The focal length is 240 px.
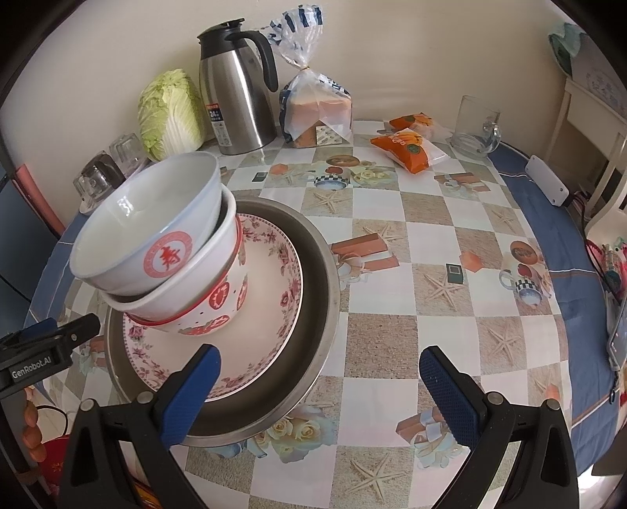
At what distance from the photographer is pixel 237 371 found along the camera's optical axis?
16.4 cm

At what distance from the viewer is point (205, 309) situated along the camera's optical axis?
13.7cm

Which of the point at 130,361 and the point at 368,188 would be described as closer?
the point at 130,361

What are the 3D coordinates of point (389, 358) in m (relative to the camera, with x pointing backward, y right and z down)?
(-0.199, 0.063, 0.074)

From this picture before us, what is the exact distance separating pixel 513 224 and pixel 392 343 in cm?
27.2

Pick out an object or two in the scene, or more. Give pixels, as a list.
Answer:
- phone (617, 337)
- glass mug (476, 125)

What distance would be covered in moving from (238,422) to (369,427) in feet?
0.349

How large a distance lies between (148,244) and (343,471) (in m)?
0.207

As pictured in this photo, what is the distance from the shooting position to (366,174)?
0.334m

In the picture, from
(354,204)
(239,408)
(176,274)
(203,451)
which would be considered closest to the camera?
(176,274)

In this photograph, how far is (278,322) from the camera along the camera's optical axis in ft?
0.611

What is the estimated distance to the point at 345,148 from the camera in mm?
380

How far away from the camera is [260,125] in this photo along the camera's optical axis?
1.258 feet

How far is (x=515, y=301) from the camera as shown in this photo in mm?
209

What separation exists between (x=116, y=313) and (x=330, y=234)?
10.04 inches

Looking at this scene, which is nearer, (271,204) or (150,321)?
(150,321)

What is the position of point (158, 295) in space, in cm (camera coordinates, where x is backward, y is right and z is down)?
(-10.1, -8.0, 1.0)

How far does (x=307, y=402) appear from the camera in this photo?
7.28 inches
